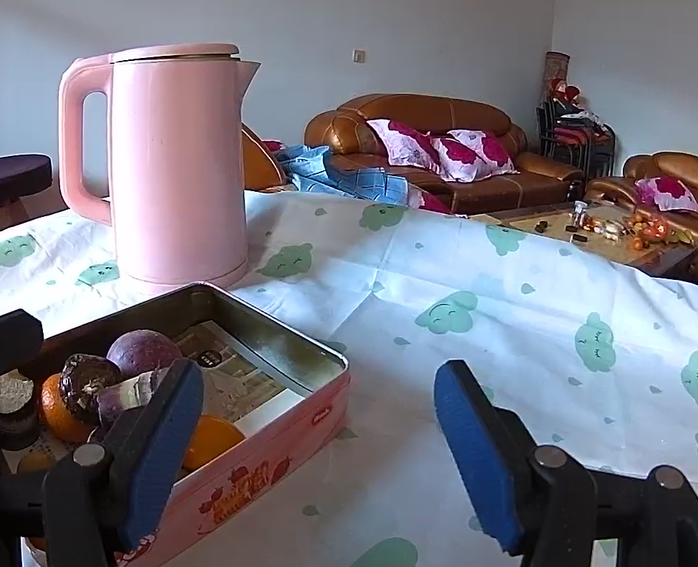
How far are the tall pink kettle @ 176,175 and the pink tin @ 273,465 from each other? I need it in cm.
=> 25.6 cm
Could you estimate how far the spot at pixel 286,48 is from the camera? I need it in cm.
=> 242.0 cm
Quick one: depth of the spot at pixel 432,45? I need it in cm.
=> 301.5 cm
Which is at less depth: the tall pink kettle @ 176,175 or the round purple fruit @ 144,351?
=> the round purple fruit
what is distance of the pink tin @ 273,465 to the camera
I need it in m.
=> 0.213 m
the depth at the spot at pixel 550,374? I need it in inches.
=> 12.9 in
